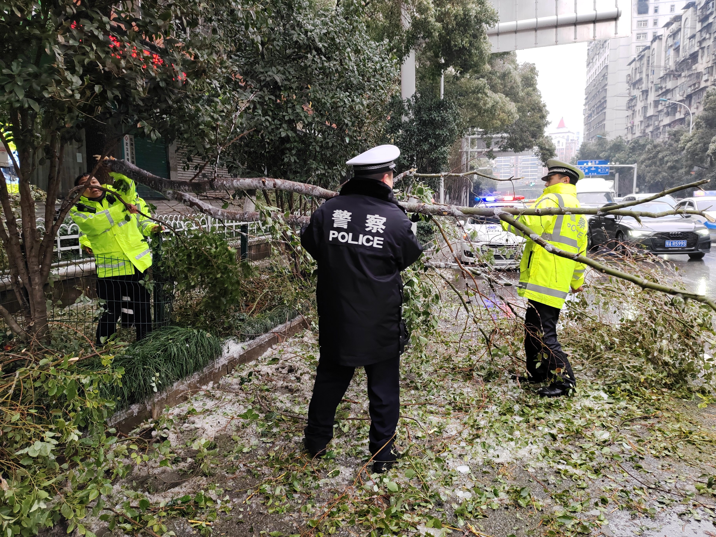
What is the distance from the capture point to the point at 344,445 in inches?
137

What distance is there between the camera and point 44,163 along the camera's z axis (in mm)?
3451

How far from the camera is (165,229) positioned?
5039 millimetres

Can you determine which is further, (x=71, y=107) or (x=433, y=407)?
(x=433, y=407)

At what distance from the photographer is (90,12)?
8.80 feet

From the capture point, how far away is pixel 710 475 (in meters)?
2.99

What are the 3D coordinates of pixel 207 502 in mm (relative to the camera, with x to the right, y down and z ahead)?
(-897, 1389, 2805)

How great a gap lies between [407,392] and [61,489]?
9.21ft

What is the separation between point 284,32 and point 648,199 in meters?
4.75

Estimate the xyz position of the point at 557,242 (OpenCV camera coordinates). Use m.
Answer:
(1.76, -0.23, 4.17)

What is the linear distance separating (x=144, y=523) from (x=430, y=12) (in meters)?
12.7

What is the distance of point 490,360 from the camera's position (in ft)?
16.4

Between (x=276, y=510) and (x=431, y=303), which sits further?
(x=431, y=303)

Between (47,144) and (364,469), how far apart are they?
10.2ft

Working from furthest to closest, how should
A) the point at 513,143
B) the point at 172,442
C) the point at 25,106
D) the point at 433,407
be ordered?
the point at 513,143, the point at 433,407, the point at 172,442, the point at 25,106

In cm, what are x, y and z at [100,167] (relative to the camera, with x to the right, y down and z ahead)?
(-193, -76, 354)

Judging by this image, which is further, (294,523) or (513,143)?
(513,143)

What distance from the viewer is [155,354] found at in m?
3.88

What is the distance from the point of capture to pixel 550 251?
2.96 metres

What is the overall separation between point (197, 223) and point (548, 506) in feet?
12.4

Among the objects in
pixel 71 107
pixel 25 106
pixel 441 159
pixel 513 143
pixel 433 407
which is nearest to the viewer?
pixel 25 106

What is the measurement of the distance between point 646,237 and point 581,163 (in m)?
43.3

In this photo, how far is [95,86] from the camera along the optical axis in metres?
2.72
